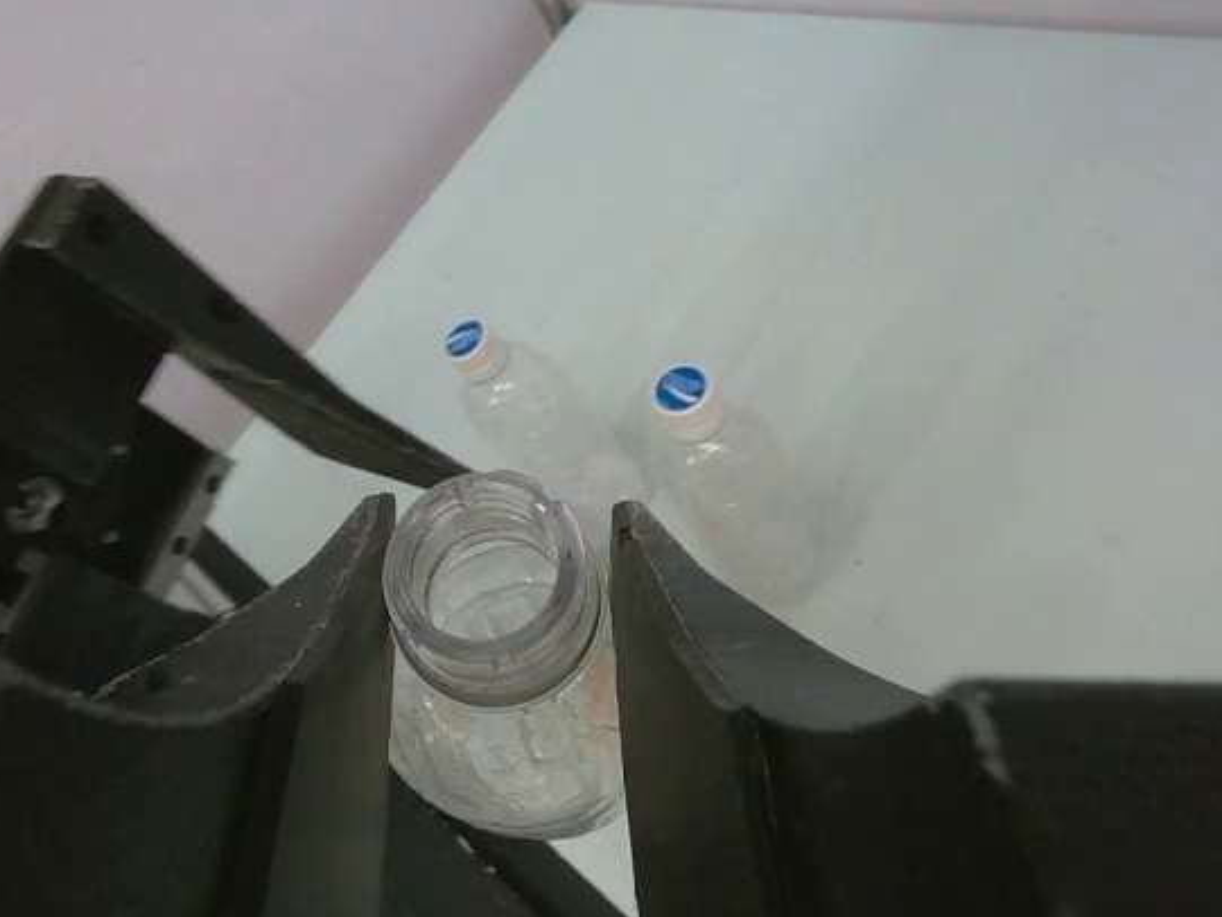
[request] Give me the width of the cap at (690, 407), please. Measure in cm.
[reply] My estimate is 2.8 cm.
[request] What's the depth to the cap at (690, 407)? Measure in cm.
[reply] The camera is 39.3 cm from the cap at (690, 407).
